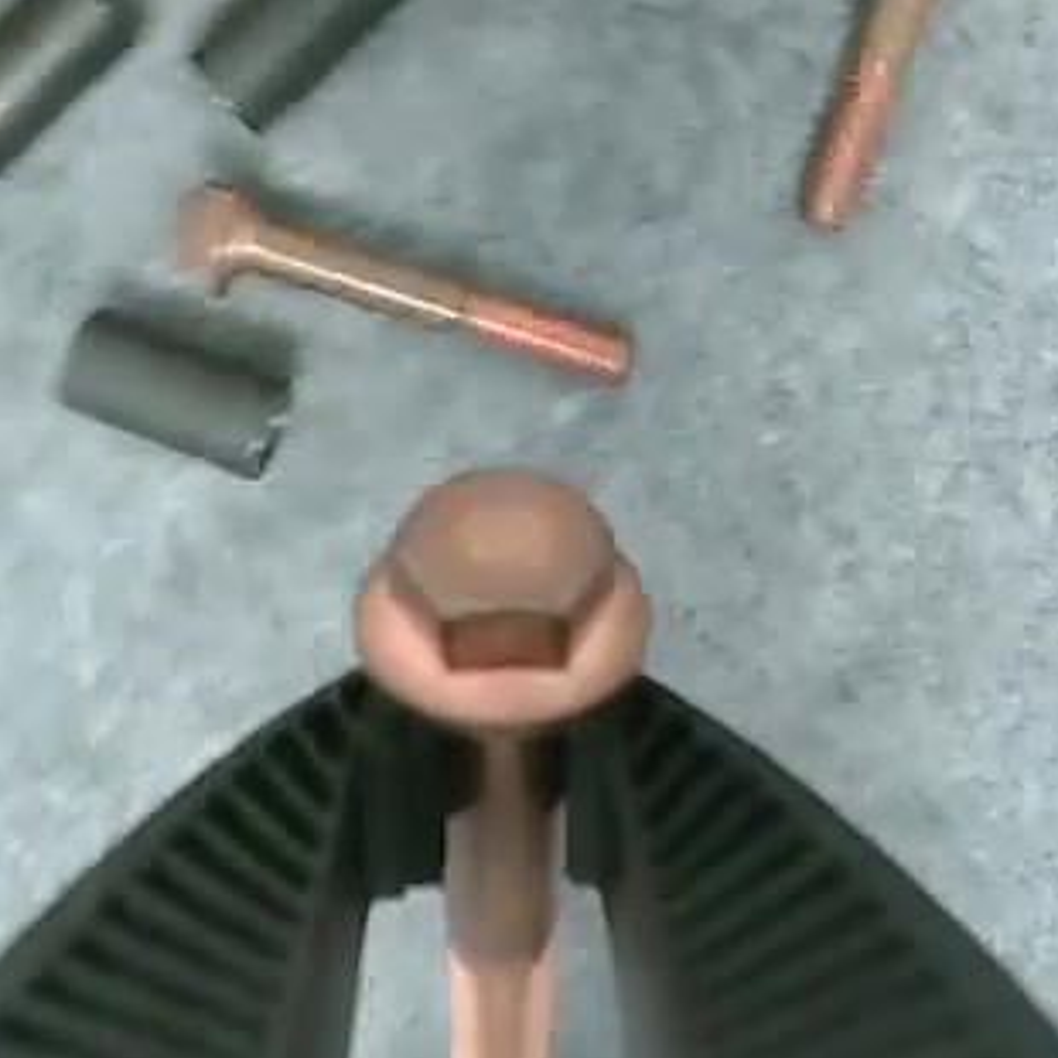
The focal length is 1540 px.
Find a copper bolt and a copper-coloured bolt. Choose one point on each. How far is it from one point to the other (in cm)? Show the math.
Copper bolt: at (226, 240), depth ≈ 24.2 cm
Copper-coloured bolt: at (499, 619), depth ≈ 10.6 cm
Offset across the image ≈ 6.6 cm
Depth offset = 24.2 - 10.6 = 13.6 cm
Straight-line distance = √(offset across the image² + depth offset²) = √(6.6² + 13.6²) = 15.1 cm
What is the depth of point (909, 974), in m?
0.086
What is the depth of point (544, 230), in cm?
25.6
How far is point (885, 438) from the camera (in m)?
0.260
